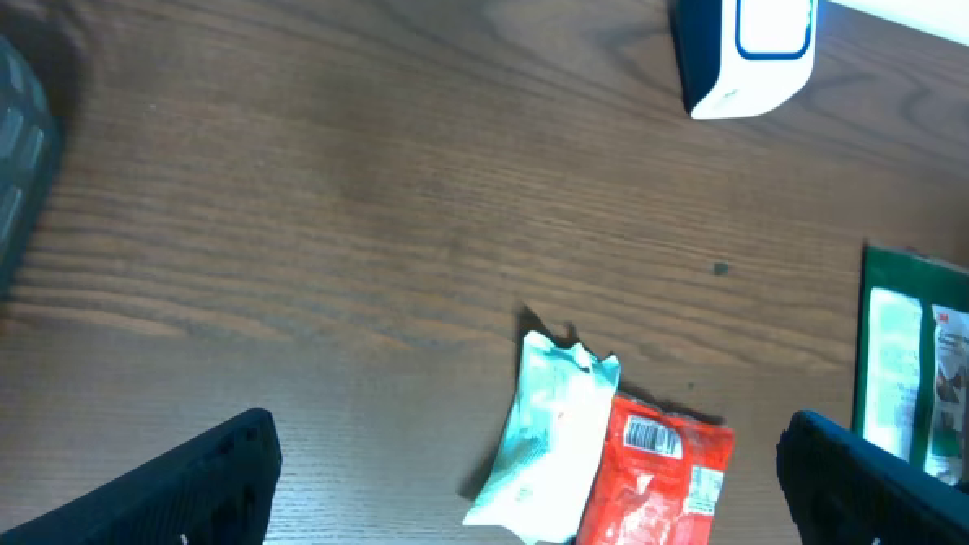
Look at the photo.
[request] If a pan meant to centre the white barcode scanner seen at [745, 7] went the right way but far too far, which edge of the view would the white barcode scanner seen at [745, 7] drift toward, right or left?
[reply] Left
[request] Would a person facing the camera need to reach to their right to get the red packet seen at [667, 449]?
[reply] No
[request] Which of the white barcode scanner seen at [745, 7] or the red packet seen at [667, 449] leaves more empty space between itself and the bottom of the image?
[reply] The white barcode scanner
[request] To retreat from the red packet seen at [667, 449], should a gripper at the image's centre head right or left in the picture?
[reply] Left
